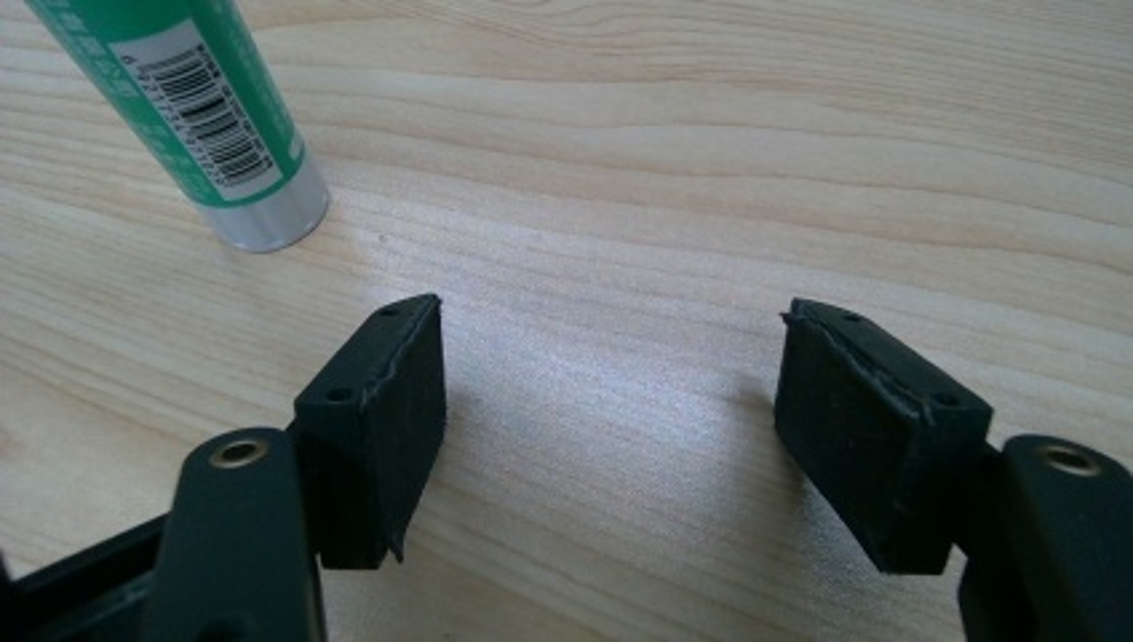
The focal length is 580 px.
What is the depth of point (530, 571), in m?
0.093
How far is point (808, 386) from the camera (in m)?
0.083
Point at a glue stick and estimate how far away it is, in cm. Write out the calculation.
Pixel: (185, 113)
Endpoints: (141, 138), (254, 44)
Size in pixels = √((254 - 141)² + (138 - 44)²) = 147 px
Physical size ≈ 2.4 cm
Depth = focal length · physical size / size in pixels = 580 · 2.4 / 147 = 9.5 cm
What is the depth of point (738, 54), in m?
0.157
